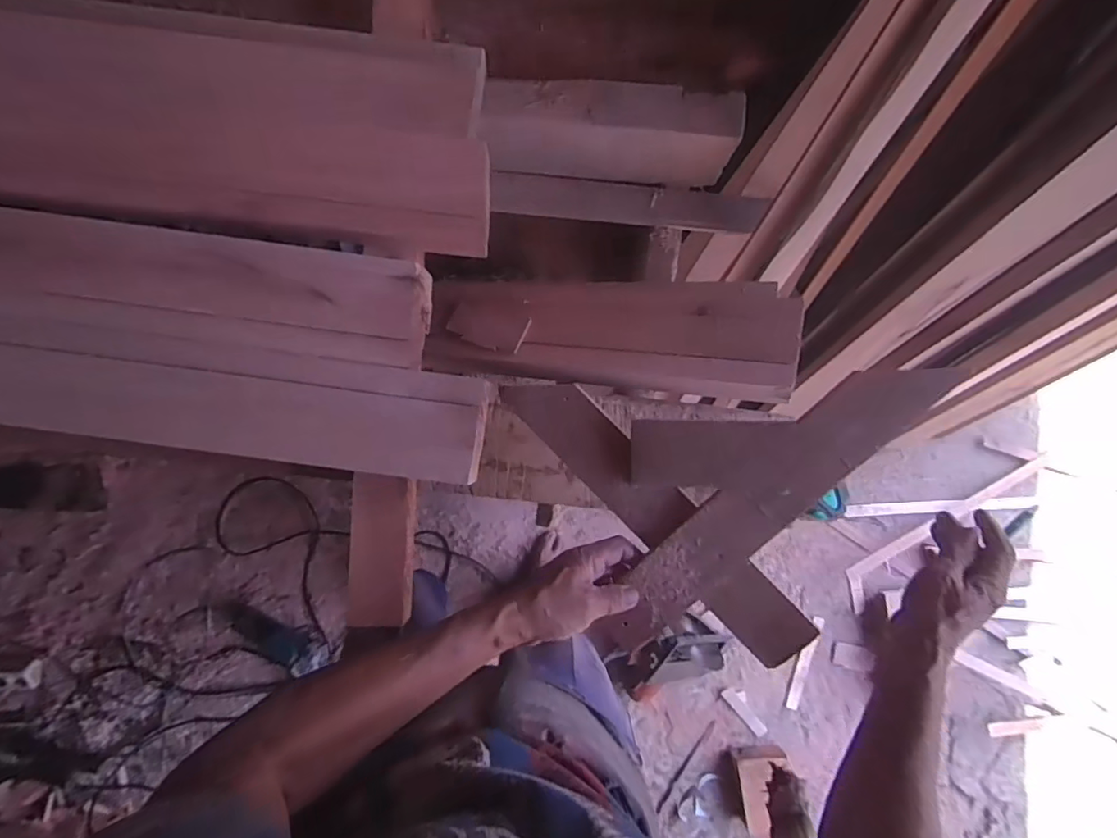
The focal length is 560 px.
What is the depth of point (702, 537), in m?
0.493
